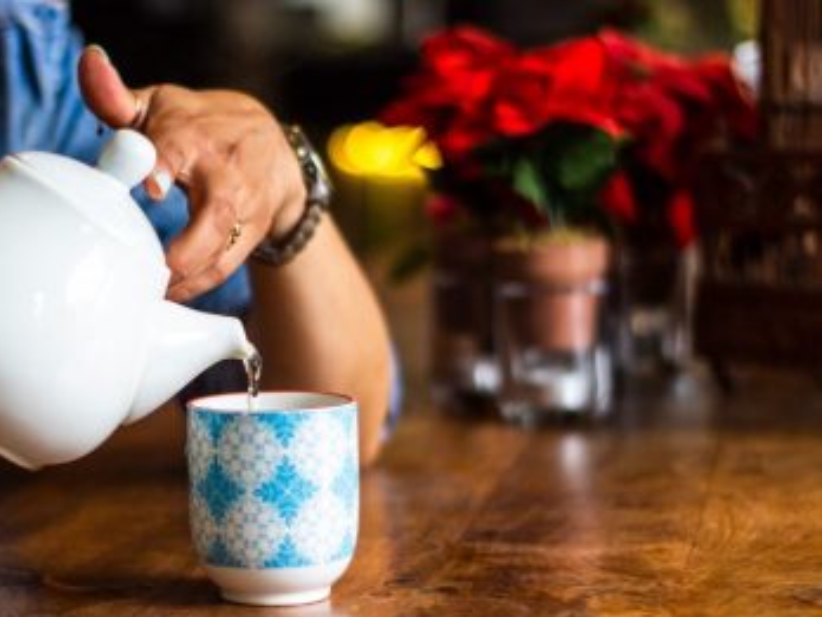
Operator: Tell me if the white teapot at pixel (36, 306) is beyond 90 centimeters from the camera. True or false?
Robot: True
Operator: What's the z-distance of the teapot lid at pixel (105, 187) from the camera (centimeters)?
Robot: 125.1
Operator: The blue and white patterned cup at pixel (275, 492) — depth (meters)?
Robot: 1.297
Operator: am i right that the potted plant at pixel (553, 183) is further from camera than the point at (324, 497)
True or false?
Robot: True
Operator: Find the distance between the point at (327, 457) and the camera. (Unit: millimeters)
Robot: 1302
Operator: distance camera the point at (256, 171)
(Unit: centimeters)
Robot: 149.3
